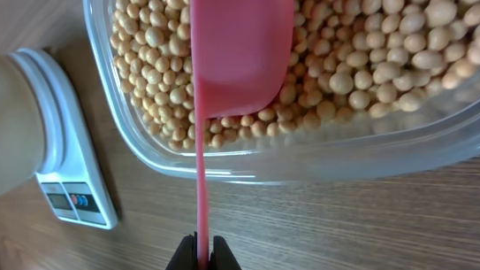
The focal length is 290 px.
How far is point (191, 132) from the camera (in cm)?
13.4
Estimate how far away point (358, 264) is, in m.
0.163
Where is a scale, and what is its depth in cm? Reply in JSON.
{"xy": [69, 176], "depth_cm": 32.9}
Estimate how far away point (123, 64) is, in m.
0.142
